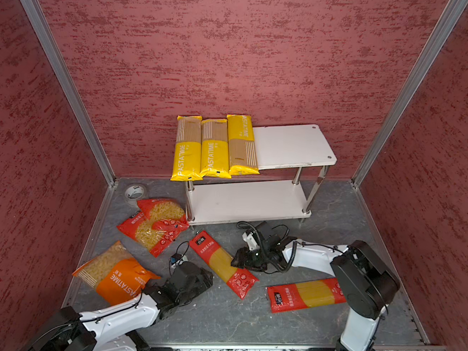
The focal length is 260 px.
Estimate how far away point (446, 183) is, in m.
0.776
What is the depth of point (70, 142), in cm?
94.9
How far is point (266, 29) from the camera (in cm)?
77.2
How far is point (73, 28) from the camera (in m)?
0.783
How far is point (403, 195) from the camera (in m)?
0.976
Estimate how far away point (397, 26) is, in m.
0.777
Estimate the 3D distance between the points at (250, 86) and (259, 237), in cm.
53.3
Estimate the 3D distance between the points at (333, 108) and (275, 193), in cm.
39.7
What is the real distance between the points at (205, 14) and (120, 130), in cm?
55.0
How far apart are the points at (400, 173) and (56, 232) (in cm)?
125.8
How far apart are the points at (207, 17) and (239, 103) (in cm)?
28.8
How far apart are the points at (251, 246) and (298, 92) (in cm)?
57.5
